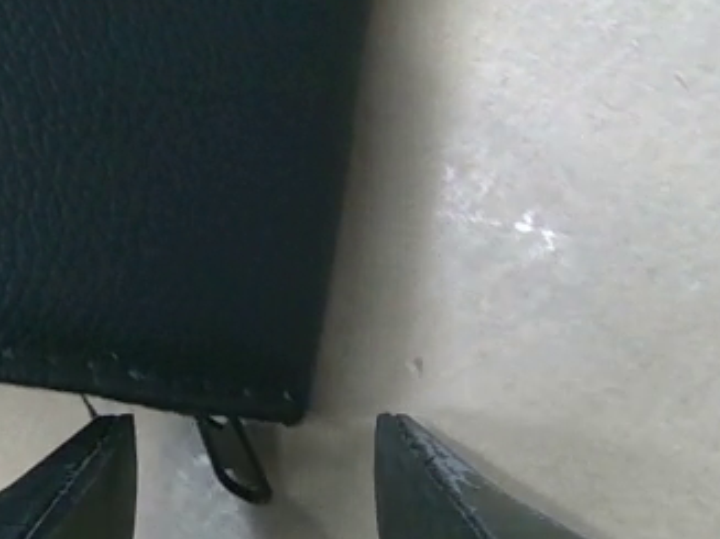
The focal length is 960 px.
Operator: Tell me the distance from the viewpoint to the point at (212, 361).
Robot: 13.0 cm
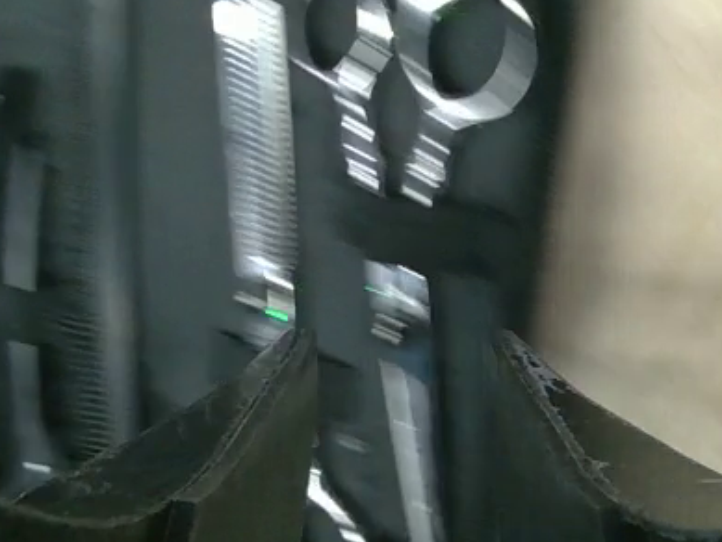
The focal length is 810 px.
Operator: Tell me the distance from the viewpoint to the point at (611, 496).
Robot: 7.3 cm
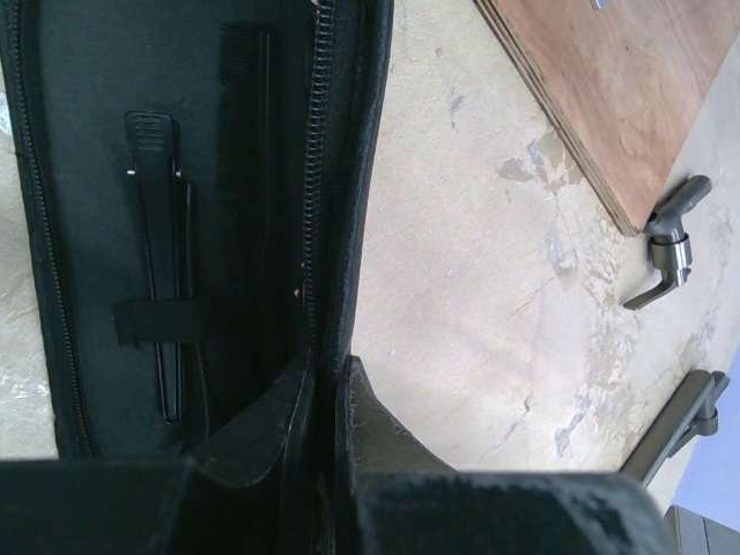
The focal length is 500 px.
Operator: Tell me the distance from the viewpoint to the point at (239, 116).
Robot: 17.8 cm
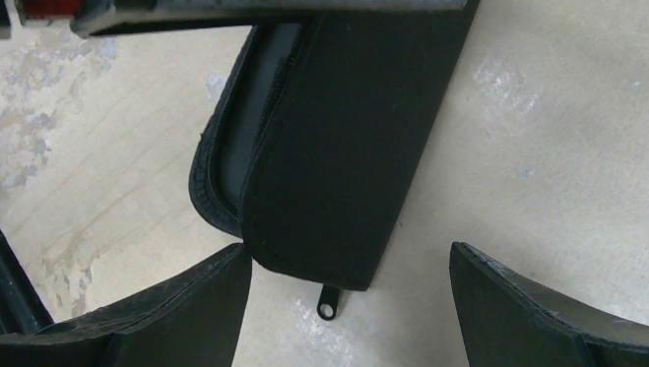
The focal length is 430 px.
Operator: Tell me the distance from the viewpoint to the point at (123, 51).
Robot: 31.4 cm
